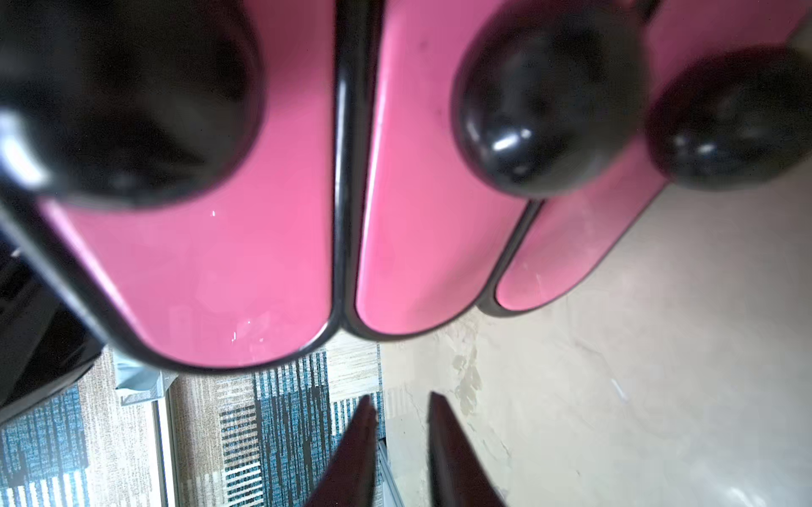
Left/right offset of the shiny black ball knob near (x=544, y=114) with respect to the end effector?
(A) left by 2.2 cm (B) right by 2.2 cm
B
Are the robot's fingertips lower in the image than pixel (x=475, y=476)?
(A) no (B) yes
A
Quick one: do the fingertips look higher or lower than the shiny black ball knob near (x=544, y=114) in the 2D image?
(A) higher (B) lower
B
